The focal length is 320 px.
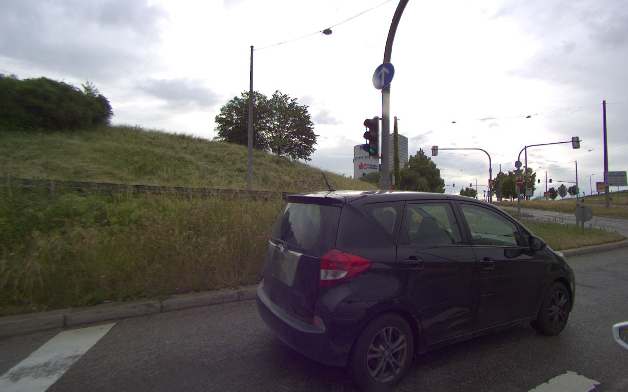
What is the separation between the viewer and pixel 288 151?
142 ft

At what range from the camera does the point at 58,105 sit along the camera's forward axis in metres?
25.7

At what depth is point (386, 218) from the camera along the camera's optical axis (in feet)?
12.3

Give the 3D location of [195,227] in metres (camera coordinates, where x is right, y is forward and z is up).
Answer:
(-2.32, 6.15, -0.53)

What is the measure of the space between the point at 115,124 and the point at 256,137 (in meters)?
17.8

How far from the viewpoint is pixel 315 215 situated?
241 centimetres

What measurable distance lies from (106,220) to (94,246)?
130cm

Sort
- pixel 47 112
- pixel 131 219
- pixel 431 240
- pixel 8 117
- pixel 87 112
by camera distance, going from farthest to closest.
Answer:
pixel 87 112
pixel 47 112
pixel 8 117
pixel 131 219
pixel 431 240

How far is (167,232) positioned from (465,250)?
195 inches

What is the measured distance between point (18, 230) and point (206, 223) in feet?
8.89

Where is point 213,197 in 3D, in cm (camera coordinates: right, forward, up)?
(-253, 793, 1)

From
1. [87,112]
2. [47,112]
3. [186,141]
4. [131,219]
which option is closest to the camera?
[131,219]

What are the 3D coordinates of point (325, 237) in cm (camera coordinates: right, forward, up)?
(7, 249, -29)

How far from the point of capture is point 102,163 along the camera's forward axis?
21245 mm

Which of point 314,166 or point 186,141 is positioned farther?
point 314,166

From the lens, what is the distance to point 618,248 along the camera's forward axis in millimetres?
9985

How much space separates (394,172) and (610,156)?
73.9 feet

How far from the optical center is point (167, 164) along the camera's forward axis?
24.6 metres

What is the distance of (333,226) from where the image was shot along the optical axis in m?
2.48

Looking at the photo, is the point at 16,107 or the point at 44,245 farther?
the point at 16,107

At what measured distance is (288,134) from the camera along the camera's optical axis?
1778 inches

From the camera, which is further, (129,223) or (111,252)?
(129,223)

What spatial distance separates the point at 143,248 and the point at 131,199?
1929 millimetres
